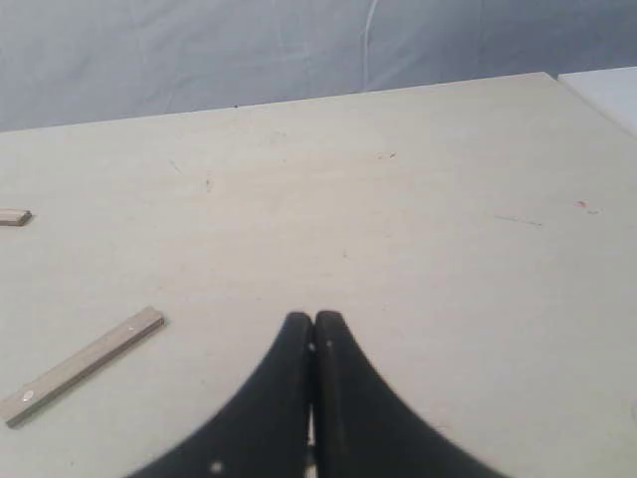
The image puts the slanted stick at x=84, y=364 at a depth of 0.33 metres.
The image puts point x=84, y=138 at a depth of 0.62 metres.
The image puts point x=507, y=160 at a depth of 0.51 metres.
The image puts point x=184, y=381 at a depth of 0.32 metres.
The image puts point x=141, y=369 at a depth of 0.33 metres.
The image puts point x=28, y=180 at a depth of 0.55 metres.
